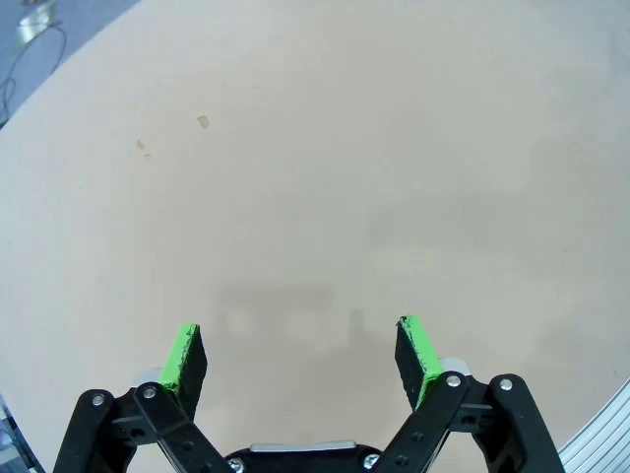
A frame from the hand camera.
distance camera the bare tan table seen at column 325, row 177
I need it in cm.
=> It's about 25.5 cm away.
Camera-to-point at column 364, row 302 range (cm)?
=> Somewhere near 24.7 cm.
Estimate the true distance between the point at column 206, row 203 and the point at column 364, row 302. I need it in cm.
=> Looks like 13.7 cm.
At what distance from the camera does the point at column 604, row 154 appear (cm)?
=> Looks like 23.9 cm.
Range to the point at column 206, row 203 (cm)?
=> Estimated at 26.0 cm.
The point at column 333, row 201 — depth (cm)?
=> Estimated at 25.3 cm.
